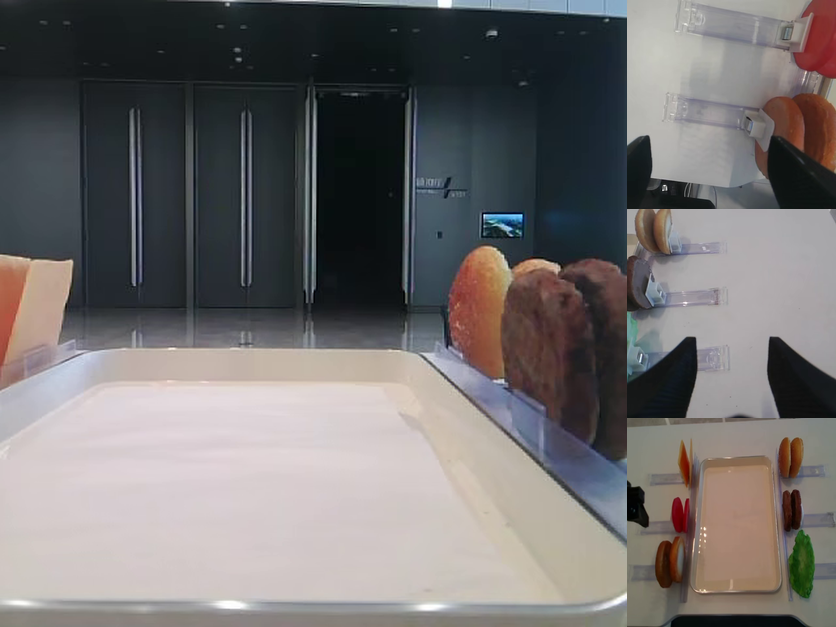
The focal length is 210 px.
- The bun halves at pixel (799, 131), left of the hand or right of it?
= right
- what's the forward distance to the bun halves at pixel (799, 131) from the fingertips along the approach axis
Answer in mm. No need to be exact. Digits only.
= 73
